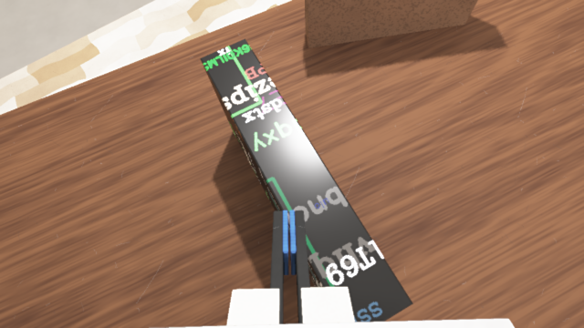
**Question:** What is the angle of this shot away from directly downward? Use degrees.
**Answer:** about 23°

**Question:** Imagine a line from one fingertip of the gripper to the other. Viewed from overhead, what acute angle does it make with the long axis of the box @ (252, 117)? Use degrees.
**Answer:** about 63°

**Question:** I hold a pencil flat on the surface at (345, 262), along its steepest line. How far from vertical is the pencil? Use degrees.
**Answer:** about 90°

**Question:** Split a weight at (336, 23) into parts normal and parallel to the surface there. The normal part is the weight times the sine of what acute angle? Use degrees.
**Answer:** about 0°

